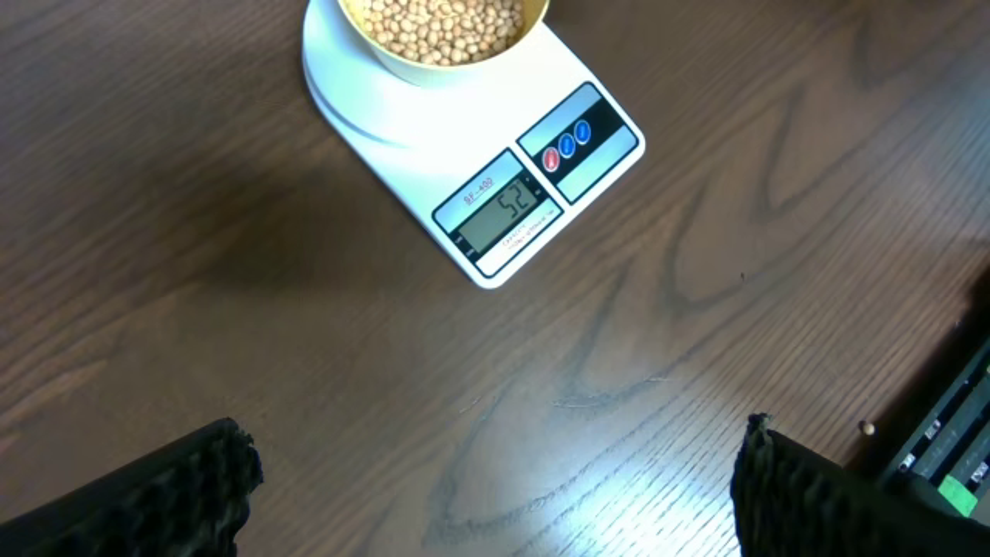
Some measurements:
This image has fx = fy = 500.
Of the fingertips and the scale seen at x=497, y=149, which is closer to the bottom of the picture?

The fingertips are closer to the bottom edge than the scale seen at x=497, y=149.

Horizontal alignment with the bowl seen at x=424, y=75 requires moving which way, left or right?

Pretty sure it's left.

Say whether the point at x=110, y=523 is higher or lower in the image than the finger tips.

The point at x=110, y=523 is lower in the image.

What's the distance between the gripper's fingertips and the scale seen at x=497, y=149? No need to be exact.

25 centimeters, roughly.

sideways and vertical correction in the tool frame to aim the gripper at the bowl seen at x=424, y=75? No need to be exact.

You'd move 4 centimeters left and 5 centimeters up.

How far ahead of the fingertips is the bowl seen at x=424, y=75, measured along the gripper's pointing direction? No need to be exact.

About 22 centimeters.

